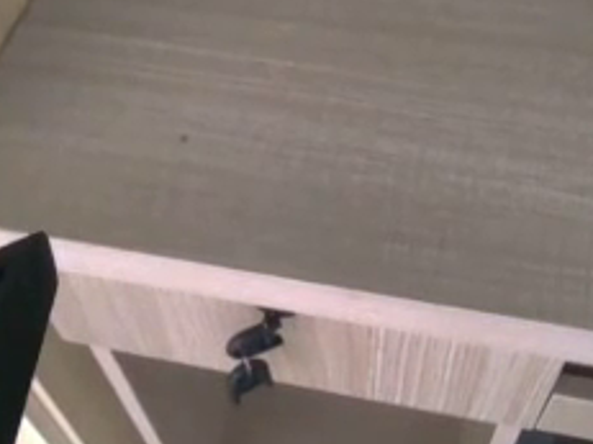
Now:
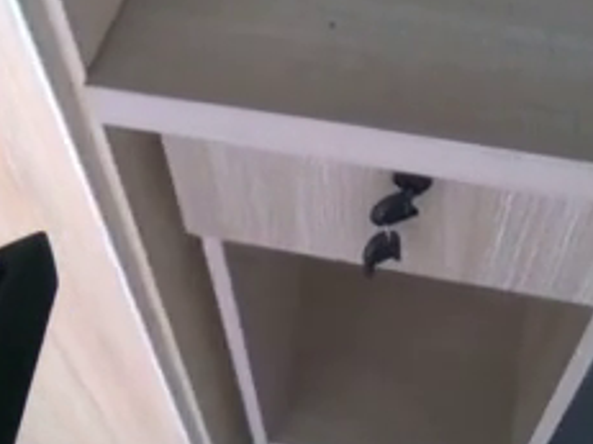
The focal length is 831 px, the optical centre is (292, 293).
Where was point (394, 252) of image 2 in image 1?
[262, 379]
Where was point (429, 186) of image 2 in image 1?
[294, 316]
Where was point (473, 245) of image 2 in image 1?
[354, 365]
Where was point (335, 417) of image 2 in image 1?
out of view
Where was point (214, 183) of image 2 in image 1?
[78, 299]
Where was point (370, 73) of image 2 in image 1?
[224, 198]
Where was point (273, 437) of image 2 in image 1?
out of view
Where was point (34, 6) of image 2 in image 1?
out of view
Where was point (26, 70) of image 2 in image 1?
out of view
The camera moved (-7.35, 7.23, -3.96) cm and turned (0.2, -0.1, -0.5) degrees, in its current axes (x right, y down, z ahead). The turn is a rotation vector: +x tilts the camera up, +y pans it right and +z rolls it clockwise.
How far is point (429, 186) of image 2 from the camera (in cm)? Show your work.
Same point in image 1: (294, 316)
Lens distortion: small
With the camera's turn undone = (294, 316) rotated by (-0.2, 0.1, 0.5) degrees = (295, 319)
Parallax in x = 295 - 429 = -134 px
Pixels from centre = 295 - 292 = 3 px
Depth = (focal length × move right - pixels from centre × move ahead) / parallax = (831 × (-7.35) - 3 × (-3.96)) / (-134) = (-6107.85 - (-11.88)) / (-134) = -6095.97 / (-134) = 45.5 cm
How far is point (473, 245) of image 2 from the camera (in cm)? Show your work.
Same point in image 1: (354, 365)
Lens distortion: small
With the camera's turn undone = (354, 365) rotated by (-0.2, 0.1, 0.5) degrees = (355, 368)
Parallax in y = 368 - 245 = 123 px
Pixels from centre = 368 - 293 = 75 px
Depth = (focal length × move down - pixels from centre × move ahead) / parallax = (831 × 7.23 - 75 × (-3.96)) / 123 = (6008.13 - (-297)) / 123 = 6305.13 / 123 = 51.3 cm
